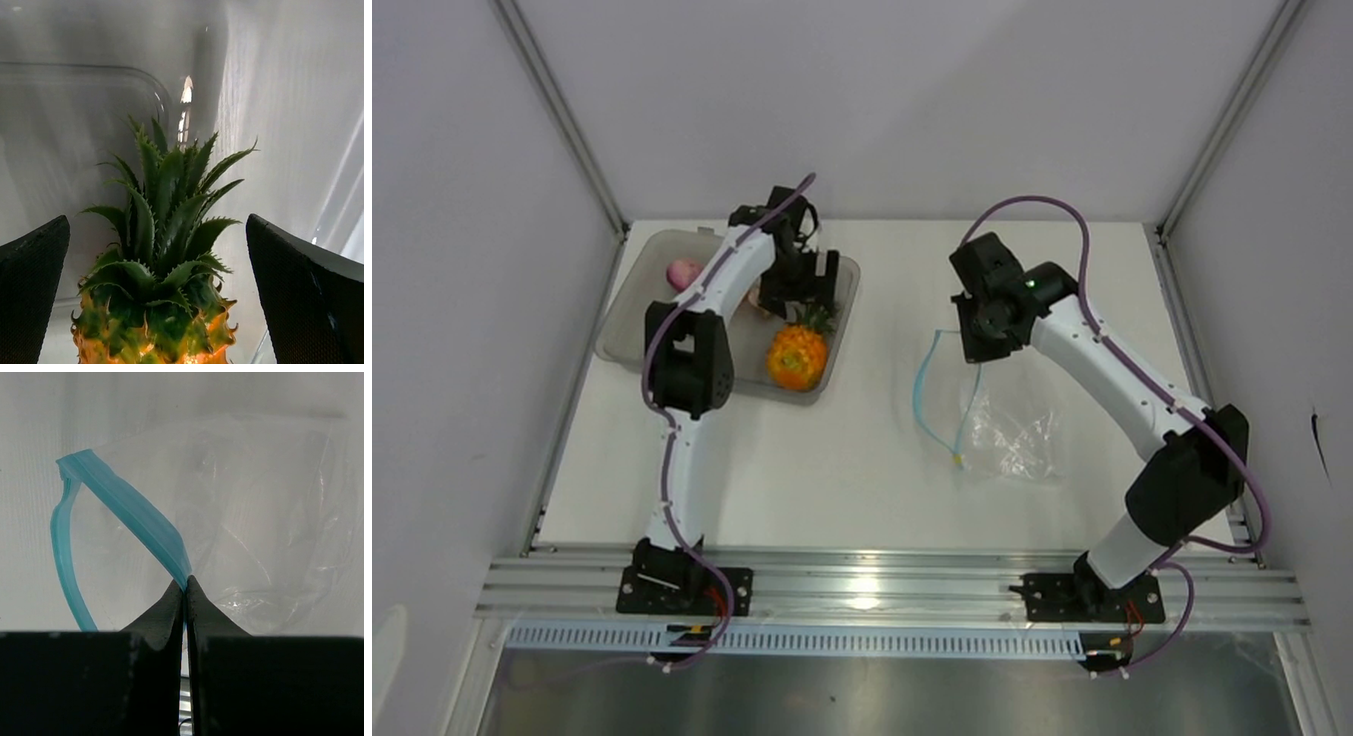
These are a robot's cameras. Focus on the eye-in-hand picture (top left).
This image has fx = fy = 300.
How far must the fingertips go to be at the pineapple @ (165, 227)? 1.1 cm
